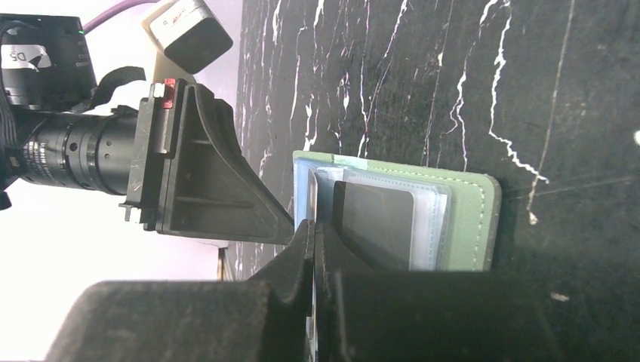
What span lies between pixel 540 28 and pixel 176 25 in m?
0.216

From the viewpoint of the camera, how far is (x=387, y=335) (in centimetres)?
3.0

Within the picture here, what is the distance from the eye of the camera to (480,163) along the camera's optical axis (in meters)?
0.092

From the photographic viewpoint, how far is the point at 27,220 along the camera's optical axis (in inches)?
21.73

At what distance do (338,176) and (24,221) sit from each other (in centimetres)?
65.0

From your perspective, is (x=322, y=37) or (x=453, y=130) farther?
(x=322, y=37)

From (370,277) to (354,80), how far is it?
0.144 metres

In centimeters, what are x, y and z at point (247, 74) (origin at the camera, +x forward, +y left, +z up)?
(47.3, 10.5, 16.0)

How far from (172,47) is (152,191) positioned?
0.322 ft

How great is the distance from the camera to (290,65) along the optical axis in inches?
10.52

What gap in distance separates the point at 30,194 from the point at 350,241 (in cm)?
64.3

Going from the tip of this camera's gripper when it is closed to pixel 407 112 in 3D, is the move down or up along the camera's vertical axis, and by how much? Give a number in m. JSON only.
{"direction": "up", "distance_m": 0.046}

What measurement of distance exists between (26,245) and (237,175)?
581mm

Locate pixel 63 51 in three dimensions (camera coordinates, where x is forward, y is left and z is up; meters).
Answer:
(0.204, 0.162, 0.084)

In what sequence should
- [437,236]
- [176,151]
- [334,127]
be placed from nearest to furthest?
[437,236] < [334,127] < [176,151]

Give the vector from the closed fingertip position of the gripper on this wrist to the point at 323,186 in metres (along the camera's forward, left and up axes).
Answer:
(0.017, -0.003, 0.018)

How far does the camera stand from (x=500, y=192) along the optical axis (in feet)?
0.278

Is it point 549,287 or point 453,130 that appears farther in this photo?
point 453,130

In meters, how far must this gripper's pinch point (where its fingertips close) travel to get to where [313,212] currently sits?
0.026

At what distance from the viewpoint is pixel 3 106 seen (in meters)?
0.208

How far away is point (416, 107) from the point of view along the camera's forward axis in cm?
11.8

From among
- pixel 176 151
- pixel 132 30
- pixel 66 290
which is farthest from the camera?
pixel 66 290

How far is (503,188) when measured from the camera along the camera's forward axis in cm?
8.5

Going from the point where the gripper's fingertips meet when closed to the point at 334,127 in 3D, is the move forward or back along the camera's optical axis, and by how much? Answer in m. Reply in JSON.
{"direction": "forward", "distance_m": 0.034}

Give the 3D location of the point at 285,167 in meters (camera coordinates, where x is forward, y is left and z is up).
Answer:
(0.273, 0.029, 0.014)

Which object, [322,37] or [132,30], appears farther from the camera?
[132,30]

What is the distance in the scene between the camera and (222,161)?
215 millimetres
